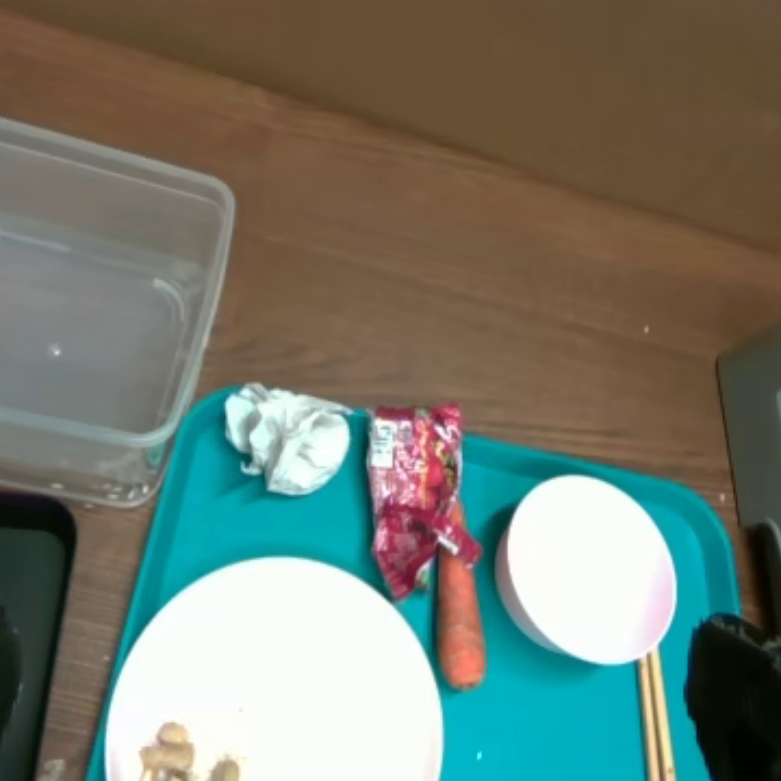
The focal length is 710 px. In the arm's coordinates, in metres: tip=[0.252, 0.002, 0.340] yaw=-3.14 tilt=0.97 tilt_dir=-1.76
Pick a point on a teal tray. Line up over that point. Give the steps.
Teal tray: at (567, 736)
Going straight down, the gripper lands at: (184, 731)
Gap right in the image: about 0.237 m
Gap up in the image: about 0.002 m
Image right, in the arm's axes = (cos(yaw), sin(yaw)) = (cos(-3.14), sin(-3.14)) = (-1.000, -0.002)
Image up, in the arm's axes = (-sin(yaw), cos(yaw)) = (0.002, -1.000)
Move = gap right * image right + gap up * image up = 0.237 * (-1.000, -0.002) + 0.002 * (0.002, -1.000) = (-0.237, -0.002) m
Target = tip + move = (0.252, 0.002) + (-0.237, -0.002) = (0.015, 0.000) m
Length of the move = sqrt((-0.237)^2 + (-0.002)^2) = 0.237 m
Lined up before moving (within 0.02 m)? 0.237 >= 0.02, so no
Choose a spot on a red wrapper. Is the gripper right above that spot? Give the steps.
Red wrapper: at (413, 434)
Going straight down, the gripper lands at: (184, 731)
Gap right in the image: about 0.127 m
Gap up in the image: about 0.184 m
Image right, in the arm's axes = (cos(yaw), sin(yaw)) = (cos(-3.14), sin(-3.14)) = (-1.000, -0.002)
Image up, in the arm's axes = (-sin(yaw), cos(yaw)) = (0.002, -1.000)
Move = gap right * image right + gap up * image up = 0.127 * (-1.000, -0.002) + 0.184 * (0.002, -1.000) = (-0.127, -0.184) m
Target = tip + move = (0.252, 0.002) + (-0.127, -0.184) = (0.125, -0.182) m
Length of the move = sqrt((-0.127)^2 + (-0.184)^2) = 0.224 m
Lined up (within 0.02 m)? 0.224 >= 0.02, so no
